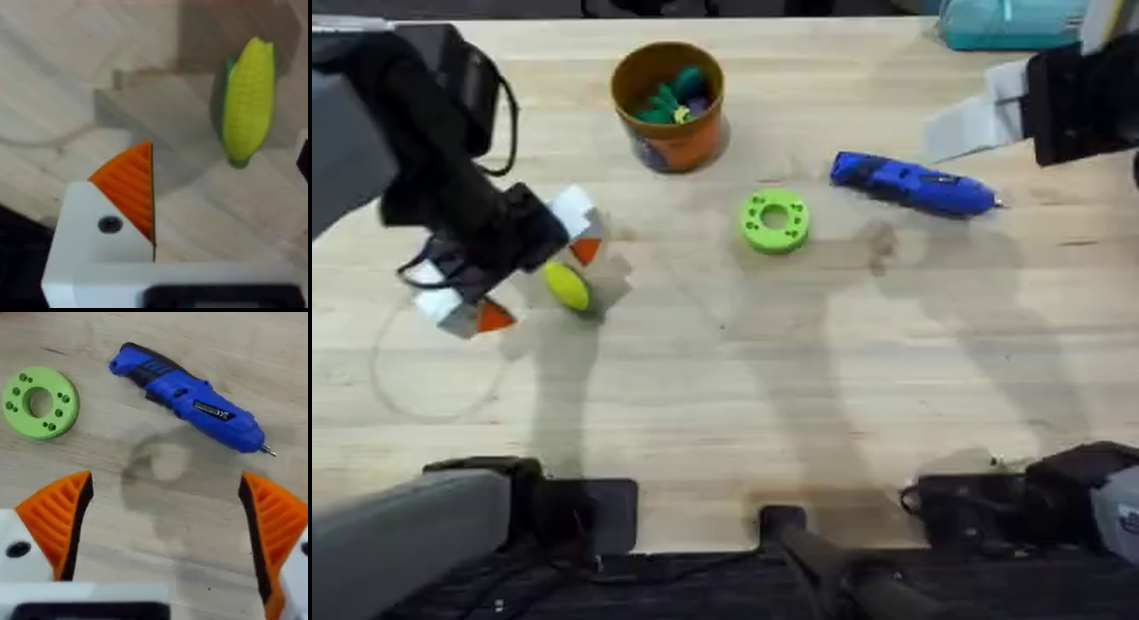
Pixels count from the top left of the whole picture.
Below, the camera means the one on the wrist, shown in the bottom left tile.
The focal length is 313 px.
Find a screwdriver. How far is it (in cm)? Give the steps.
Pixel: (189, 396)
Edge pixels: (118, 353), (264, 442)
Span in the image = √((264 - 118)² + (442 - 353)²) = 171 px
True span ≈ 20.0 cm
Depth = focal length · true span / span in the image = 313 · 20.0 / 171 = 36.6 cm
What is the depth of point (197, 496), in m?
0.407
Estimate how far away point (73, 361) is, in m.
0.398
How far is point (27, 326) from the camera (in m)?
0.395
